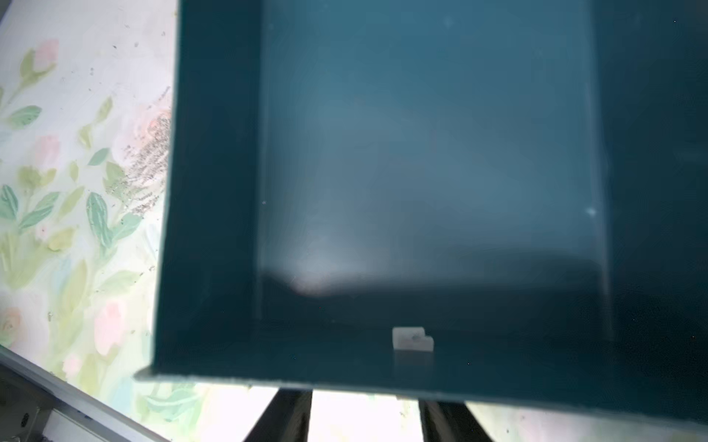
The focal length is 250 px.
I want to know how far the teal drawer located at column 421, row 153 is from the camera. Use centimeters. Roughly is fine.
=> Looks like 13 centimeters.
distance from camera to the surface at column 444, row 20 (centimeters)? Roughly is fine.
=> 13 centimeters, roughly.
How far is the teal drawer located at column 421, row 153 located from the surface at column 153, row 46 (centimeters)? Roughly is fine.
=> That's roughly 35 centimeters.
